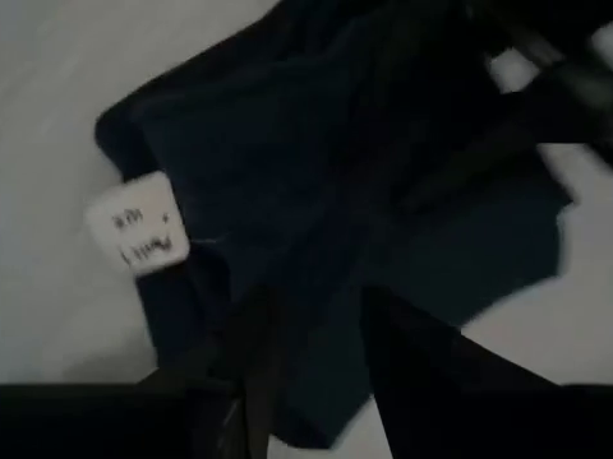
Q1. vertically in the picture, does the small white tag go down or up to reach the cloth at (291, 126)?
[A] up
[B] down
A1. A

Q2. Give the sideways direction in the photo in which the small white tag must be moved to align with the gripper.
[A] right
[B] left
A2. A

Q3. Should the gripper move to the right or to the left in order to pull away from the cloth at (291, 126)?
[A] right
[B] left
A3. A

